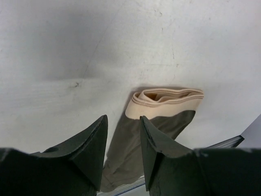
L/R offset to the waistband located at column 167, row 102 (inches; count right as positive): 2.3
the waistband located at column 167, row 102 distance from viewpoint (inches): 9.2
